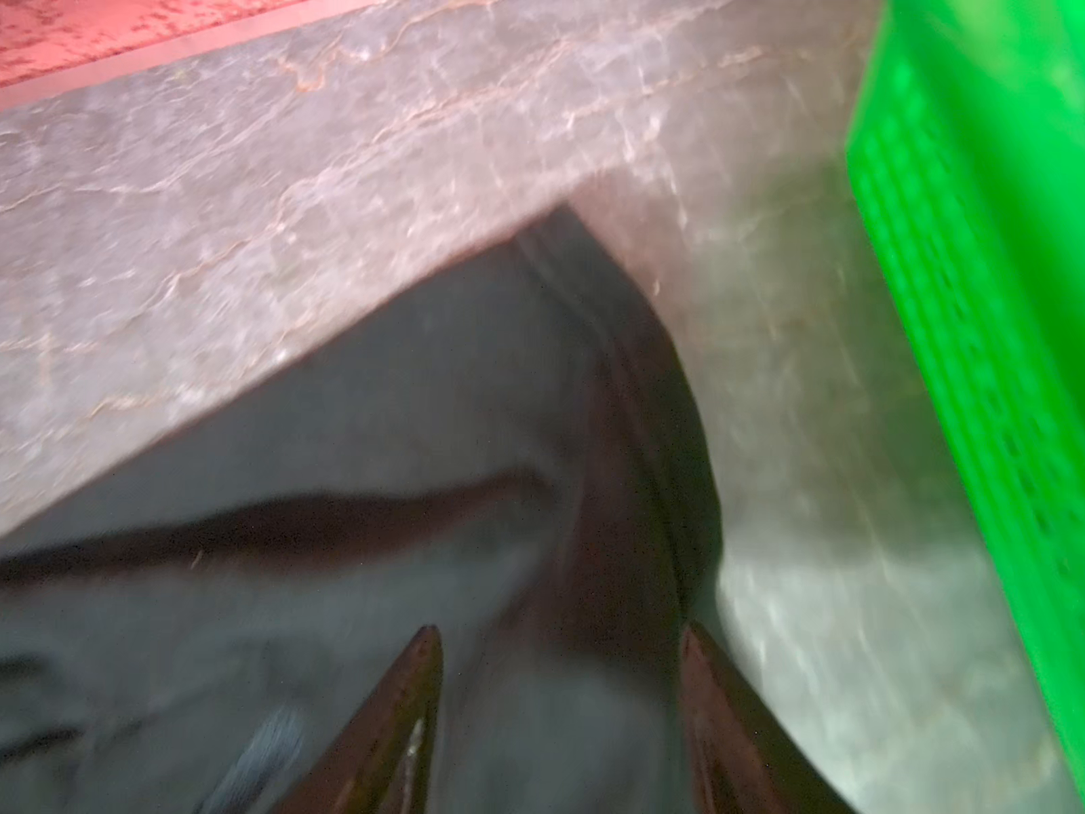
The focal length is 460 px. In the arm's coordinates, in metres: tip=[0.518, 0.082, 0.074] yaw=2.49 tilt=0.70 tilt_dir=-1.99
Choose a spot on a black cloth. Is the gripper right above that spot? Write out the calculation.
Black cloth: at (460, 476)
Spot straight below the gripper: (581, 602)
Error right in the picture ≈ -0.042 m
Error up in the picture ≈ 0.037 m
Picture right, in the arm's axes = (cos(yaw), sin(yaw)) = (cos(2.49), sin(2.49)) = (-0.795, 0.606)
Picture up, in the arm's axes = (-sin(yaw), cos(yaw)) = (-0.606, -0.795)
Move = error right × picture right + error up × picture up = -0.042 × (-0.795, 0.606) + 0.037 × (-0.606, -0.795) = (0.011, -0.055) m
New position = tip + move = (0.518, 0.082) + (0.011, -0.055) = (0.529, 0.027) m
Distance to move = √(0.011² + (-0.055)²) = 0.056 m
Lined up (within 0.02 m)? 0.056 ≥ 0.02, so no
